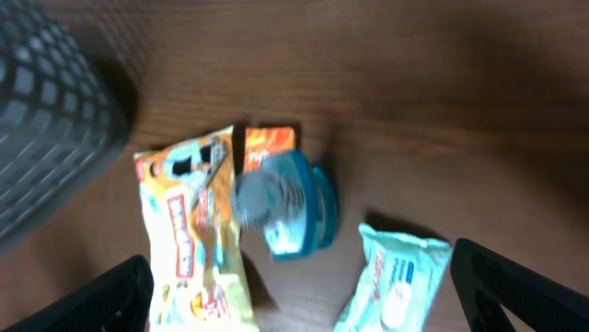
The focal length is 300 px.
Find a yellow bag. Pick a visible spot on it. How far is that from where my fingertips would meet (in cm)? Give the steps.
Where the fingertips would meet: at (291, 274), depth ≈ 9.5 cm
Yellow bag: at (201, 302), depth ≈ 27.1 cm
Forward = object depth - fingertip depth = 27.1 - 9.5 = 17.6 cm
Right of the fingertips ≈ -8.3 cm
Down from the fingertips ≈ 9.1 cm
Distance = sqrt(forward^2 + right^2 + down^2) = sqrt(17.6^2 + (-8.3)^2 + 9.1^2) = 21.5 cm
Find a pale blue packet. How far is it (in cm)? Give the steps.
Pixel: (389, 304)
Edge pixels: (359, 278), (434, 297)
Size in pixels = sqrt((434 - 359)^2 + (297 - 278)^2) = 77 px
Physical size ≈ 6.3 cm
Distance = focal length * physical size / size in pixels = 300 * 6.3 / 77 = 24.5 cm
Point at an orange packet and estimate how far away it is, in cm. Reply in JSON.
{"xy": [269, 141], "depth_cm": 30.5}
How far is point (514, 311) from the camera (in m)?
0.068
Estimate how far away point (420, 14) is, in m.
0.322
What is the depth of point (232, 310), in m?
0.274
